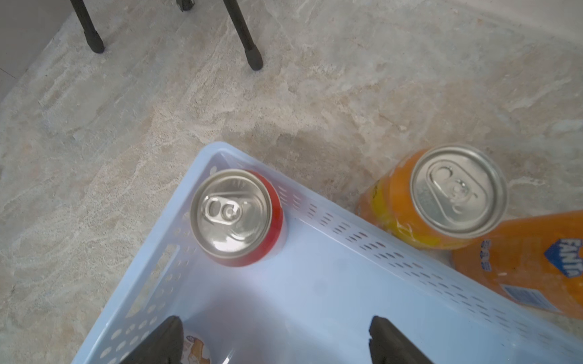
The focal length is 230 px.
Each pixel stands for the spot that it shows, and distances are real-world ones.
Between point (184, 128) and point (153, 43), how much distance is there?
0.479ft

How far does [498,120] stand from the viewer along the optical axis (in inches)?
11.14

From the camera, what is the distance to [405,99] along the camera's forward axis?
294mm

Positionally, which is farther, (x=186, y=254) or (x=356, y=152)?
(x=356, y=152)

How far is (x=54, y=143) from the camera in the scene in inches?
11.65

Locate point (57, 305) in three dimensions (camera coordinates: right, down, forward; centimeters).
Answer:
(-27.9, 13.6, 23.8)

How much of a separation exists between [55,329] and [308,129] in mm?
372

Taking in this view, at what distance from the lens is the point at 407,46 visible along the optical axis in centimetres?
31.5

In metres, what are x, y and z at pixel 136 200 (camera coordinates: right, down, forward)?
(-0.197, 0.022, 0.270)

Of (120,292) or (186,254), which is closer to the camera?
(120,292)

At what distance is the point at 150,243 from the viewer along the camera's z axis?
0.17 m

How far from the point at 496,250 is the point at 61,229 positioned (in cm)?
45.9

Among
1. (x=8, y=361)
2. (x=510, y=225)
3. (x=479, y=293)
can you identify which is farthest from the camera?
(x=8, y=361)

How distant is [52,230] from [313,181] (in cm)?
33.6

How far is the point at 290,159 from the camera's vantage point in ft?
0.91

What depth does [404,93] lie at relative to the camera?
296 millimetres

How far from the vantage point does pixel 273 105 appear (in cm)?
29.9

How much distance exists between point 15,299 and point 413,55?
1.869 ft

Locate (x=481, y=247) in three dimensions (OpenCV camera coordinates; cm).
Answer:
(16.0, 5.3, 20.1)

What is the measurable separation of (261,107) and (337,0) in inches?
7.24

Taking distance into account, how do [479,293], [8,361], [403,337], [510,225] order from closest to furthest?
[403,337] → [479,293] → [510,225] → [8,361]

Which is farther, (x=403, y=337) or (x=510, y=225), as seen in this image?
(x=510, y=225)

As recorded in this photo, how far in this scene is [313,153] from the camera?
0.28 metres
